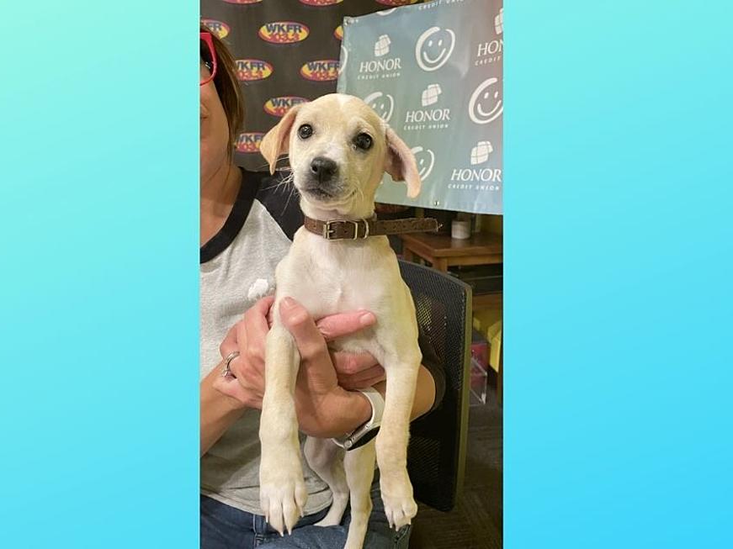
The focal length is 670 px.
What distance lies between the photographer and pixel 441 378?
0.98 m

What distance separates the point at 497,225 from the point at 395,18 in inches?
12.3

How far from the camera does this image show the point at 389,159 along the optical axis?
0.80 meters

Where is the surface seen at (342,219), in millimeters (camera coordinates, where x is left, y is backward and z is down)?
(28, -796, -66)

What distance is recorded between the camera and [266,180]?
33.1 inches

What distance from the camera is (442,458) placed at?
37.6 inches

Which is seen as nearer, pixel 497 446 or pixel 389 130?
pixel 389 130

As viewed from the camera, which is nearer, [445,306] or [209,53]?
[209,53]

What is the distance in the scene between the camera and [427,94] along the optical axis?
0.90 metres

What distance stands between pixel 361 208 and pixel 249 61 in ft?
0.76

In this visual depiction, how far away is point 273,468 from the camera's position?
76 cm

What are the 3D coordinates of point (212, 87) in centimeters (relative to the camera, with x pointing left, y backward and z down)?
(19, -81, -23)

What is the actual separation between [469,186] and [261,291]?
31 centimetres

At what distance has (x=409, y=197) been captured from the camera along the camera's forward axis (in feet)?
2.67

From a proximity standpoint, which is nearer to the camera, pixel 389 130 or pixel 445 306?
pixel 389 130

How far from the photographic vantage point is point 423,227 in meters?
0.84

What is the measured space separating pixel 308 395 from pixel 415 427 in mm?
170

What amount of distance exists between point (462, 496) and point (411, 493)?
17cm

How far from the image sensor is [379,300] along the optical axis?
32.7 inches

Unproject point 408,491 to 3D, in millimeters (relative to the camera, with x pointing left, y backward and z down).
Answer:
(-50, -802, 259)

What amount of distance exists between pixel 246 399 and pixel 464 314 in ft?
1.13
